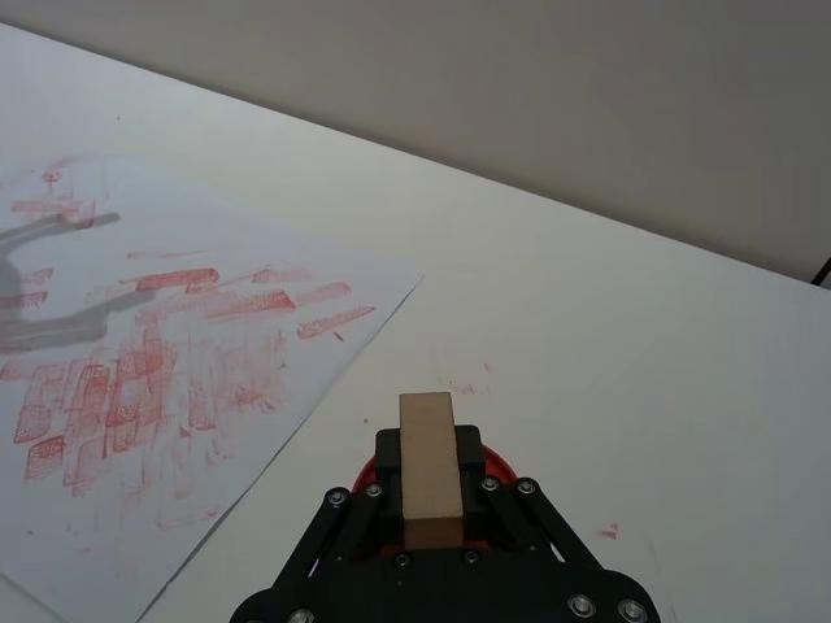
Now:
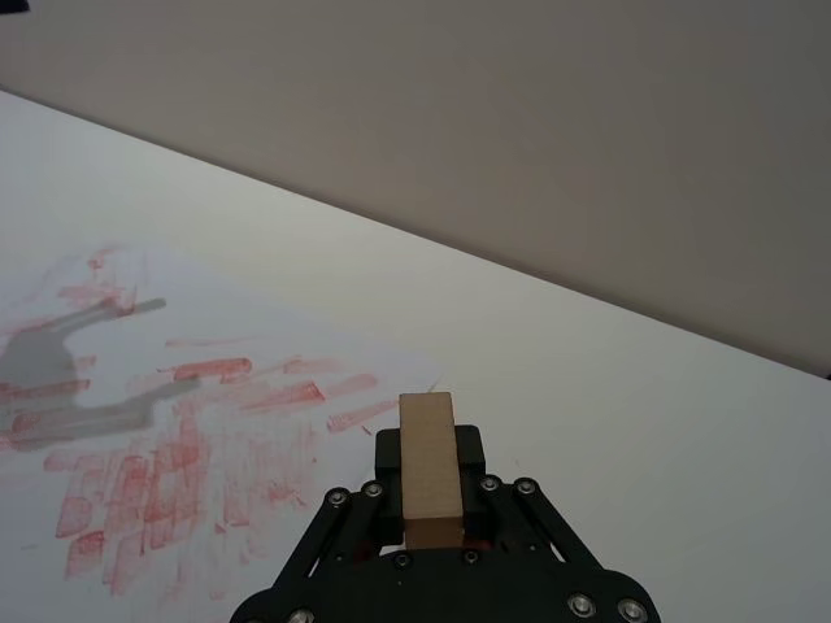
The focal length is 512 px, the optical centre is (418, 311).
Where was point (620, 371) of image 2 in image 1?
[604, 277]
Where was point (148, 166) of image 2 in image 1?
[107, 79]
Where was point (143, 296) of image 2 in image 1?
[103, 209]
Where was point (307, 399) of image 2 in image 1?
[276, 307]
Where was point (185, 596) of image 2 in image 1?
[149, 495]
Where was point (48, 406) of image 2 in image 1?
[3, 318]
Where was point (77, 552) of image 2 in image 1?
[36, 456]
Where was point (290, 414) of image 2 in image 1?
[258, 322]
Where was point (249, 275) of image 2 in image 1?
[217, 187]
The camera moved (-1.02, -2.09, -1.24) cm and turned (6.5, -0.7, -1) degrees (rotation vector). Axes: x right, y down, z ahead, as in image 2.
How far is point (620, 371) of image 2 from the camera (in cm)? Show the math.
Match in image 1: (604, 277)
Lens distortion: small
Corrected for the turn = (604, 277) rotated by (-6.5, 0.7, 1) degrees = (611, 338)
Disparity in y = 338 − 371 = -33 px
Pixels from centre = 338 − 311 = 27 px
Depth = (focal length × move down − pixels from centre × move ahead) / disparity = (512 × (-2.09) − 27 × (-1.24)) / (-33) = (-1070.08 − (-33.48)) / (-33) = -1036.6 / (-33) = 31.4 cm
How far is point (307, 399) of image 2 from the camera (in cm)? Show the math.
Match in image 1: (276, 307)
Lens distortion: small
Corrected for the turn = (276, 307) rotated by (-6.5, 0.7, 1) degrees = (282, 363)
Disparity in y = 363 − 399 = -36 px
Pixels from centre = 363 − 311 = 52 px
Depth = (focal length × move down − pixels from centre × move ahead) / disparity = (512 × (-2.09) − 52 × (-1.24)) / (-36) = (-1070.08 − (-64.48)) / (-36) = -1005.6 / (-36) = 27.9 cm
